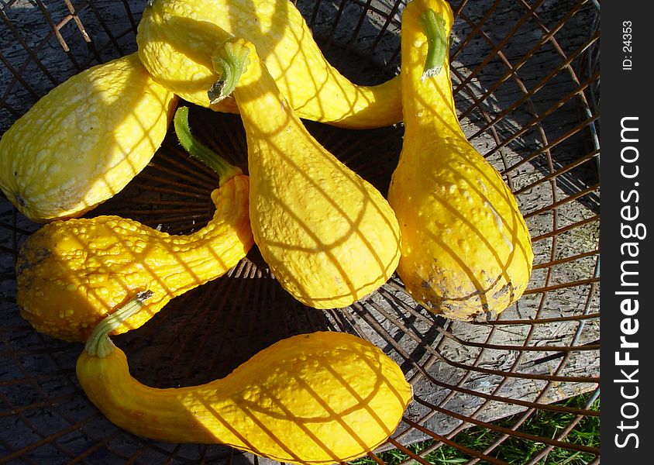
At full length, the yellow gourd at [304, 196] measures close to 17.3 centimetres.
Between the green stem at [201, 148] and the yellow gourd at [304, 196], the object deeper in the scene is the green stem.
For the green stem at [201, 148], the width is 1.1 centimetres.
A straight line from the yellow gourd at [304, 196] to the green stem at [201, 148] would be 11.3 centimetres long.
